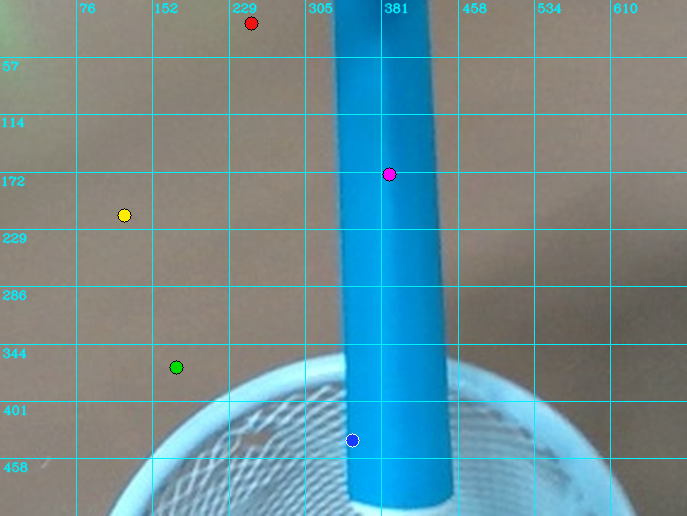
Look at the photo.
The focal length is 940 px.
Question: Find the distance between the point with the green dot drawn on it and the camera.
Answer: Close to 12.1 in.

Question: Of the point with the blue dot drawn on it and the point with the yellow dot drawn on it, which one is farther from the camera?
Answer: I think the point with the yellow dot drawn on it.

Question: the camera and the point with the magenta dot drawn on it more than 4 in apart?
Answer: yes

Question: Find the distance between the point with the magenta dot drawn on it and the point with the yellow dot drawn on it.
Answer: 9.7 in or so.

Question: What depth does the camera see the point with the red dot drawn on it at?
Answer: Depth: 17.5 in.

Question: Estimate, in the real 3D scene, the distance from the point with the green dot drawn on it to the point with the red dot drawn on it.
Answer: I get 8.0 in.

